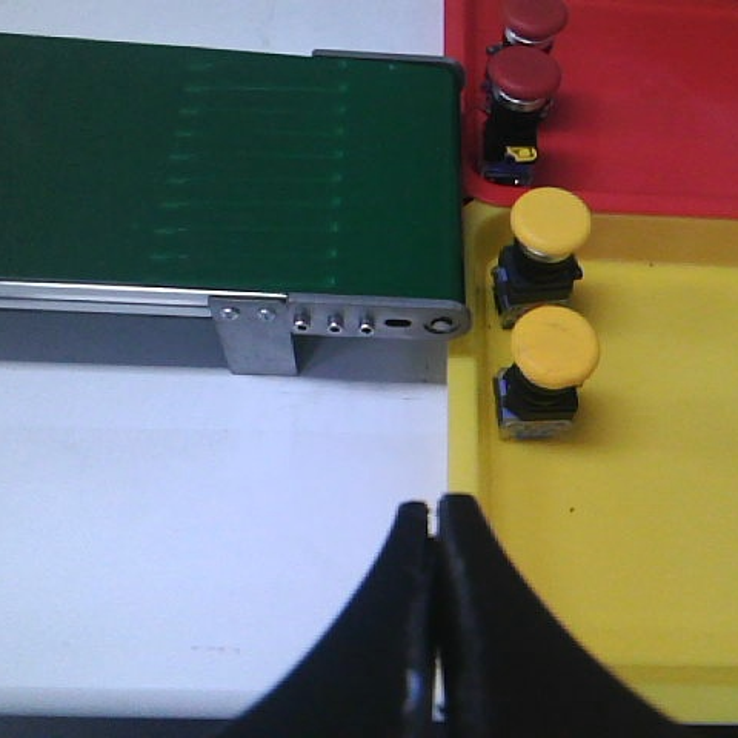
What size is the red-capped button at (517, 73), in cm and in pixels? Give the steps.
Actual size ≈ 3.7 cm
Opposite edges: (488, 73), (560, 73)
Apparent size = 560 − 488 = 72 px
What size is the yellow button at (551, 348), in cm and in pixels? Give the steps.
Actual size ≈ 3.6 cm
Opposite edges: (512, 348), (598, 348)
Apparent size = 598 − 512 = 86 px
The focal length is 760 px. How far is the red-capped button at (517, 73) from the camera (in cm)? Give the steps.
Depth = focal length × actual size / apparent size = 760 × 3.7 / 72 = 39.1 cm
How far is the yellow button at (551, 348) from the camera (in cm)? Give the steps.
Depth = focal length × actual size / apparent size = 760 × 3.6 / 86 = 31.8 cm
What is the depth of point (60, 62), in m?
0.380
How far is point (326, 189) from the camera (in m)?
0.356
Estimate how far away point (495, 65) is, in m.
0.395
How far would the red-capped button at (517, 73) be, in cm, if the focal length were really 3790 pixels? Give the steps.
Depth = focal length × actual size / apparent size = 3790 × 3.7 / 72 = 194.8 cm
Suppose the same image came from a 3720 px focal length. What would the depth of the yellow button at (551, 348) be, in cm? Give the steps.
Depth = focal length × actual size / apparent size = 3720 × 3.6 / 86 = 155.7 cm
